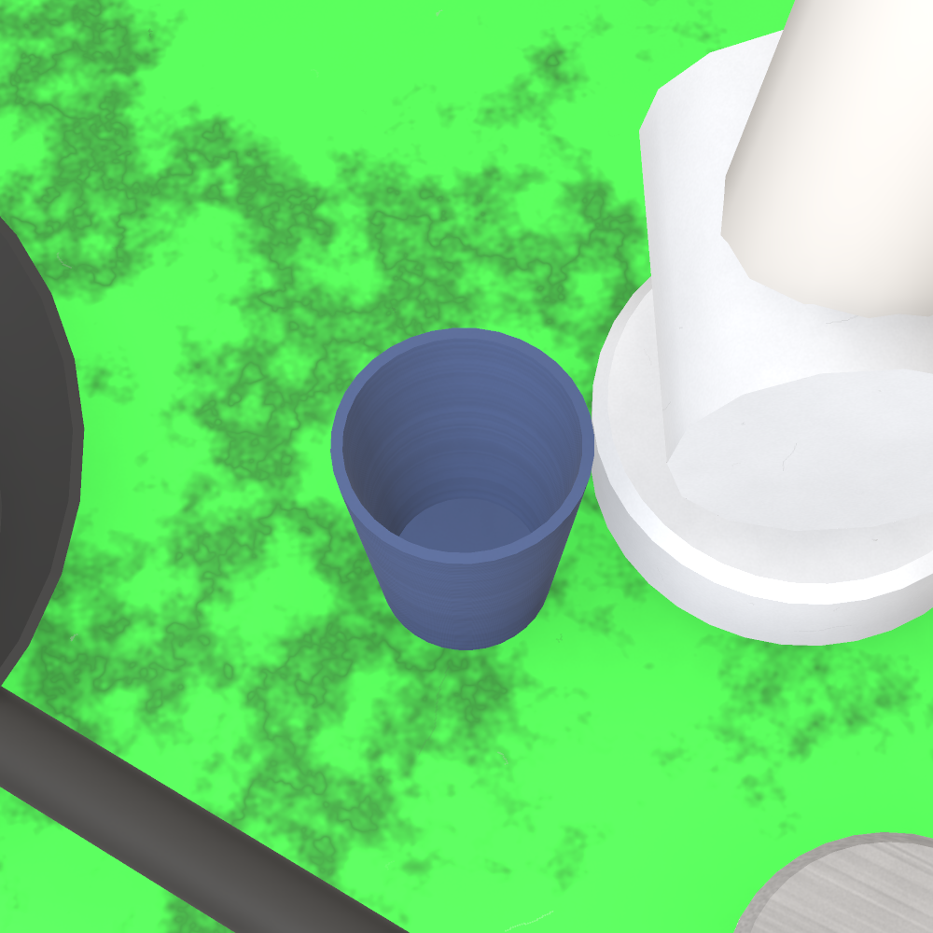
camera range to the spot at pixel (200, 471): 907 millimetres.
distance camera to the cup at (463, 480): 890 millimetres.
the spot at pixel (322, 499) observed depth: 903 millimetres.
